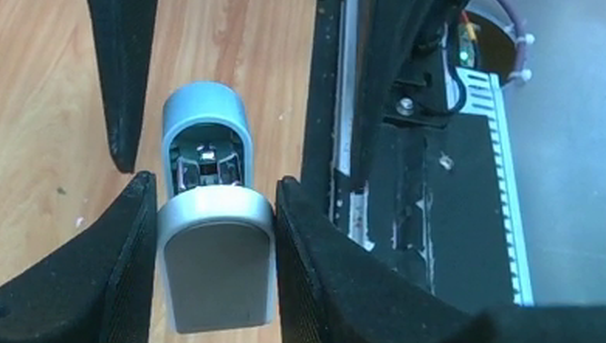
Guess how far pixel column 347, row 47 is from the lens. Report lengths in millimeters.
approximately 550 millimeters
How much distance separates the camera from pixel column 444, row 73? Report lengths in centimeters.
approximately 54.8 centimeters
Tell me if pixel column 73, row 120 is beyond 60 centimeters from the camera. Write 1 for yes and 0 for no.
0
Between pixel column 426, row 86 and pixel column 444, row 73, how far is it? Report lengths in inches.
approximately 1.0 inches
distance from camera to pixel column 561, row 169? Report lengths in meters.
approximately 0.526 meters
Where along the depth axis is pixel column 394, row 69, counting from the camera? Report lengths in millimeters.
approximately 158 millimeters
